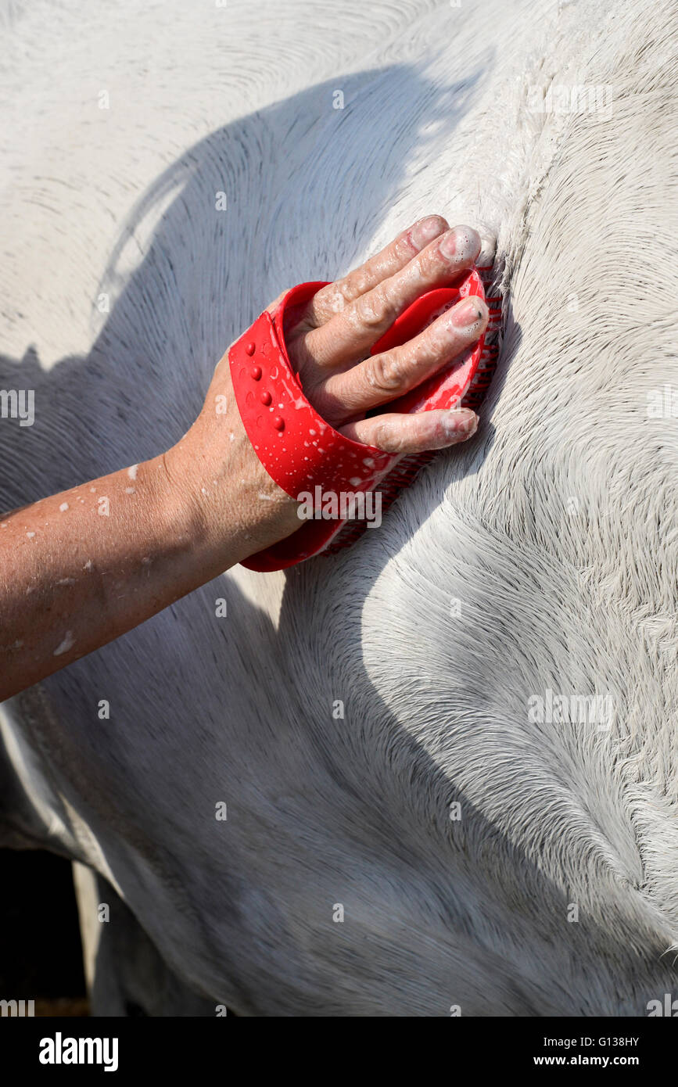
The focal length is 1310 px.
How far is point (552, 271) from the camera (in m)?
0.533
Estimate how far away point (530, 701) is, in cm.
58.1
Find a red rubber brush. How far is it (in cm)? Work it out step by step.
Position in the image: (317, 440)
Opposite edges: (243, 565), (478, 273)
Size in the image = sqrt((478 - 243)^2 + (565 - 273)^2) = 375 px
Physical size: about 15.5 cm
Distance from the camera = focal length * physical size / size in the image = 1310 * 15.5 / 375 = 54.1 cm
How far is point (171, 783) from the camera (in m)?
0.711
